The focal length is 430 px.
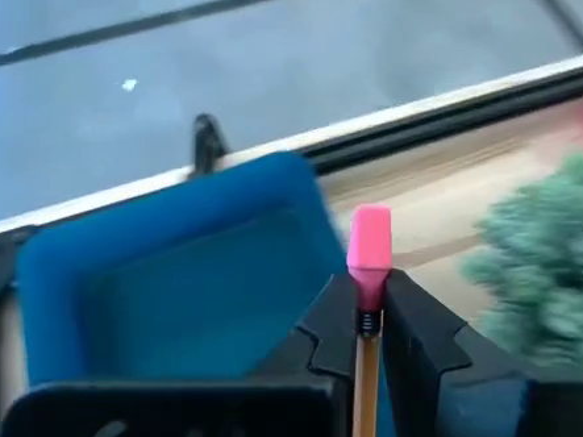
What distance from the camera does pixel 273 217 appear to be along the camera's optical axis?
33.3cm

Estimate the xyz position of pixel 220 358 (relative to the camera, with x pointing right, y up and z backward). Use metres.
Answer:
(-0.047, -0.095, -0.294)

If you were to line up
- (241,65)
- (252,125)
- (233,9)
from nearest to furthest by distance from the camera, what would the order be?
(252,125), (241,65), (233,9)

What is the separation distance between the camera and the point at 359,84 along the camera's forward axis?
4.928 ft

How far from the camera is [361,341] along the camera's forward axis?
9.1 centimetres

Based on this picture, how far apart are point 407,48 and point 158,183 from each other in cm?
144.5

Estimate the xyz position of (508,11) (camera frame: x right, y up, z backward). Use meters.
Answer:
(0.848, 0.810, -1.583)

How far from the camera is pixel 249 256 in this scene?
12.69 inches

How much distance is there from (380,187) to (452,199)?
2.22 inches

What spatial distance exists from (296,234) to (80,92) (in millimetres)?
1556

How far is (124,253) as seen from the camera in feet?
1.037

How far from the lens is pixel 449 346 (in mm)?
65

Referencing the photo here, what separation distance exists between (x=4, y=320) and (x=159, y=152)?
1.207 meters

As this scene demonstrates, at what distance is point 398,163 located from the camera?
343 millimetres

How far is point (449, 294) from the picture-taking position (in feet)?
0.969

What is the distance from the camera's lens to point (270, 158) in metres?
0.281

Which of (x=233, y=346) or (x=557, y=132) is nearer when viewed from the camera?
(x=233, y=346)

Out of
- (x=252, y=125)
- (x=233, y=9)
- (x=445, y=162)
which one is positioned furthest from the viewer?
(x=233, y=9)

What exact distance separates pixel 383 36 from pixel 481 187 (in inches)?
56.78

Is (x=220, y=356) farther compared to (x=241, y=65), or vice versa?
(x=241, y=65)

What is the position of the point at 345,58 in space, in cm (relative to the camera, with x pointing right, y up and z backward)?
(20.2, 58.9, -156.0)

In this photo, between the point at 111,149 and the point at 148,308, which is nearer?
the point at 148,308

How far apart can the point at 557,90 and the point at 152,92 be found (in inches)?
57.83
